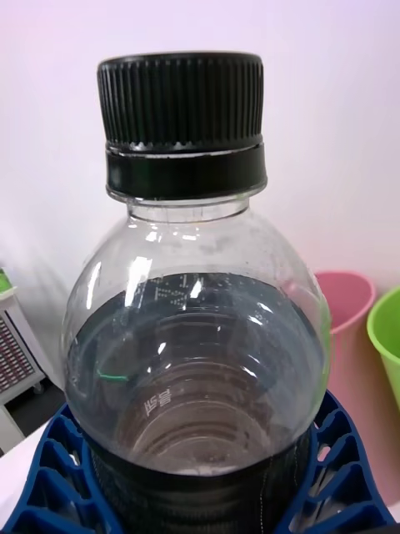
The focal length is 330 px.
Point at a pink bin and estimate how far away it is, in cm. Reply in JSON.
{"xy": [357, 375], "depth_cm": 29.2}
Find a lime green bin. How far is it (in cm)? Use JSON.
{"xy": [383, 323], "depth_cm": 28.5}
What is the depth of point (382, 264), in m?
0.366
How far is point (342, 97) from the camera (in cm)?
32.1
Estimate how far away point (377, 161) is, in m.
0.325
